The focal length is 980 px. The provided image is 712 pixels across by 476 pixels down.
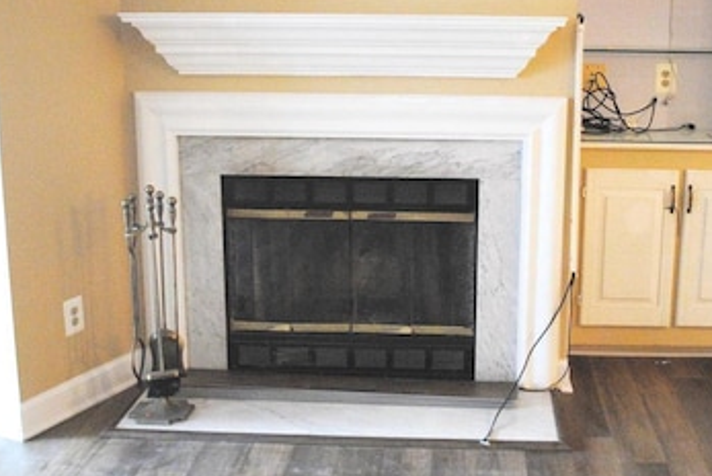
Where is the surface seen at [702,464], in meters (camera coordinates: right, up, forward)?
(1.08, -0.71, 3.01)

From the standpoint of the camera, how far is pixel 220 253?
3.64 metres

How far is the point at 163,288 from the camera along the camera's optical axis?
366 centimetres

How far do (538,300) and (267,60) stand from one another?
4.20 ft

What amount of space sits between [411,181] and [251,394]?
943mm

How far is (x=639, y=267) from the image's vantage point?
3.77 metres

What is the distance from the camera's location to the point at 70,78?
10.9 ft

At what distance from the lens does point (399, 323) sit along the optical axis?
3651mm

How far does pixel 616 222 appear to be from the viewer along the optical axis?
3.73 metres

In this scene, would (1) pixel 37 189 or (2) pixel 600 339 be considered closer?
(1) pixel 37 189

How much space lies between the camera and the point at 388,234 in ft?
11.7

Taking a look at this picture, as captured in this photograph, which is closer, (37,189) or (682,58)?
(37,189)

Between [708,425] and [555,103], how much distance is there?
1.22 metres

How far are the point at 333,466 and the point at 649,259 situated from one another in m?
1.53

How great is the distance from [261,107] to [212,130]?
202mm

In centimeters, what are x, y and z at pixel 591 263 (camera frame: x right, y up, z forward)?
(92, -10, 378)

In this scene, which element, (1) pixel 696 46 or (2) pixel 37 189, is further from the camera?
(1) pixel 696 46

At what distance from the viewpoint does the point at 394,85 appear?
11.1ft

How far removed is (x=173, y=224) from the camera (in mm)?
3456

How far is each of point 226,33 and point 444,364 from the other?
142 centimetres

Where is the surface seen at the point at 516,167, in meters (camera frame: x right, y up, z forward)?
(0.57, 0.25, 3.43)
